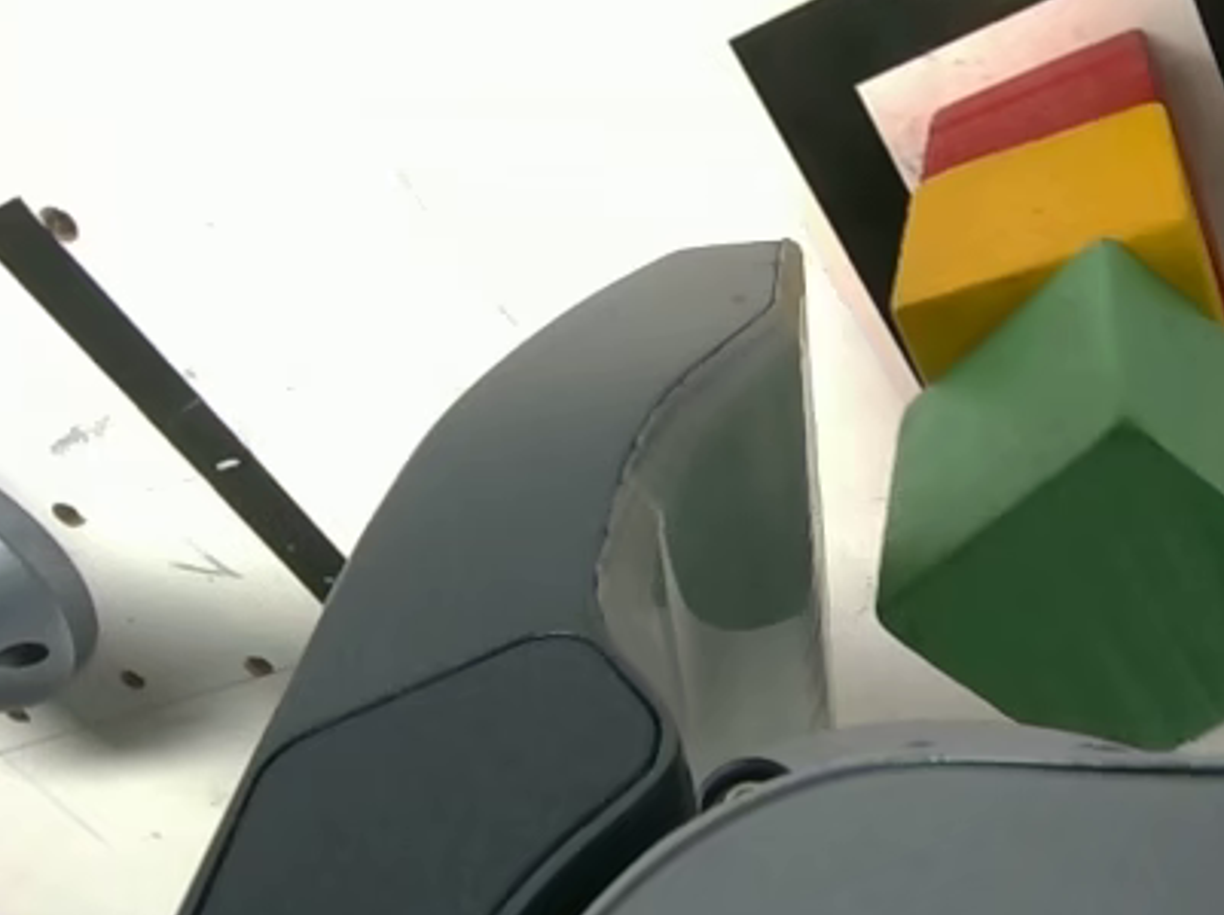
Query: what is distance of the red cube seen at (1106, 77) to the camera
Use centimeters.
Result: 19.9 centimetres, roughly.
